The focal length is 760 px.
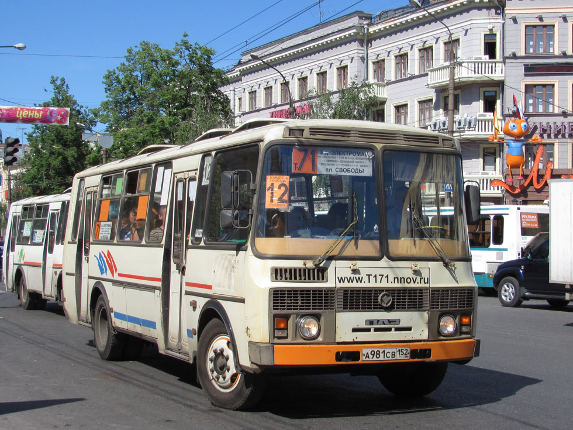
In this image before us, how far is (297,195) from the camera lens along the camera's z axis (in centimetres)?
684

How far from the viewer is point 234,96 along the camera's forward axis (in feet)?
203

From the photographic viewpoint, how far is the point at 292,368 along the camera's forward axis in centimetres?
663

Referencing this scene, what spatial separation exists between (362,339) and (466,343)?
1.10 metres

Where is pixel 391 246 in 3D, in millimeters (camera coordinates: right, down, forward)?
(974, 293, 7028)

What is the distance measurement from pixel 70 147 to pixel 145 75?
11996 mm

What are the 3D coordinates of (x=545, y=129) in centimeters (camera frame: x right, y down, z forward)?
(1384, -460, 4046)

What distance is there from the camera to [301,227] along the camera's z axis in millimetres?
6800

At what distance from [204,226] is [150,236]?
1601 mm

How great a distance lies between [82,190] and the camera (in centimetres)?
1258

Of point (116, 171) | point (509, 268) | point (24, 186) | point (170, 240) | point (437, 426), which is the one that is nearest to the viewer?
point (437, 426)

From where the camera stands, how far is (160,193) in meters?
9.34

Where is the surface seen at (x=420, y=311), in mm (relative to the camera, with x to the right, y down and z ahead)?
(1241, 896, 7031)

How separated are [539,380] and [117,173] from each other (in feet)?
21.0

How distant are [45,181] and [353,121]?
60.0 m

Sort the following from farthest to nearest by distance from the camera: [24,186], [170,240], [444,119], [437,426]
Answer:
[24,186], [444,119], [170,240], [437,426]

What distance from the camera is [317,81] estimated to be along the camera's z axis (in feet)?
166

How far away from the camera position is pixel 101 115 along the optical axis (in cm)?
5629

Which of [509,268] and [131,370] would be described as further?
[509,268]

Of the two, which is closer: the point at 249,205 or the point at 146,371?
the point at 249,205

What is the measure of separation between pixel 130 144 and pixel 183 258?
45.4 meters

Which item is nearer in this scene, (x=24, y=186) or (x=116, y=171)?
(x=116, y=171)

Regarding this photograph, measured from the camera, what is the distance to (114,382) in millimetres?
8952
